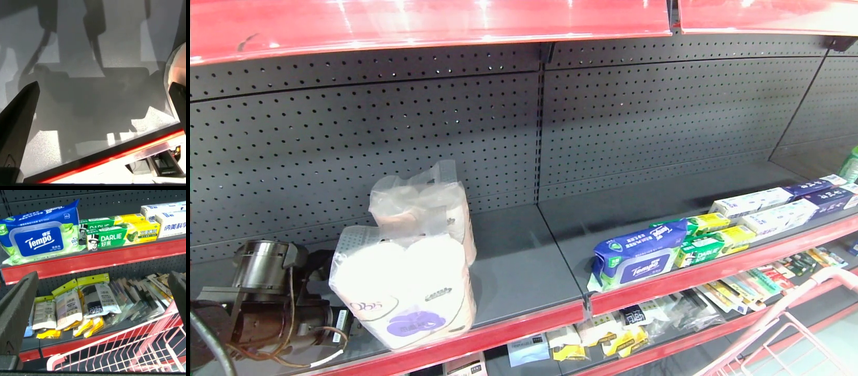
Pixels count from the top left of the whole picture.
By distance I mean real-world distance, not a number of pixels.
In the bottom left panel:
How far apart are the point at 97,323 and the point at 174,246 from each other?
0.422 metres

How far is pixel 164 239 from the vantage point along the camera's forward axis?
0.477 meters

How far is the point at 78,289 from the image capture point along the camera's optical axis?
0.819 metres

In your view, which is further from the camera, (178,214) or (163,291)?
(163,291)

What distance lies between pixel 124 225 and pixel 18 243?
0.871ft

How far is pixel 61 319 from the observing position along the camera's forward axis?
0.724 meters

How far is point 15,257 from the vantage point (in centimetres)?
37.8

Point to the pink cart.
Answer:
(157, 340)

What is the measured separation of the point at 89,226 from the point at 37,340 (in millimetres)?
536

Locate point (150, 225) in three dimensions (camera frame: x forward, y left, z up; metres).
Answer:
(0.455, -0.154, 0.154)

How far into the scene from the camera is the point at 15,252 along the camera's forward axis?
0.371 metres

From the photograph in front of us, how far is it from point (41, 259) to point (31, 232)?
6.9 cm

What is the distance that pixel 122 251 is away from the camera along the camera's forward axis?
0.452 metres

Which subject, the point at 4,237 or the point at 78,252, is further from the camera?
the point at 78,252

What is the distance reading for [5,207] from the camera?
567 mm

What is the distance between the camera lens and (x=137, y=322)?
81.9 cm

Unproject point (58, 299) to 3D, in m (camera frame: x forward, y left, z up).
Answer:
(0.809, 0.164, -0.080)

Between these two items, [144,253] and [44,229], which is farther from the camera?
[144,253]
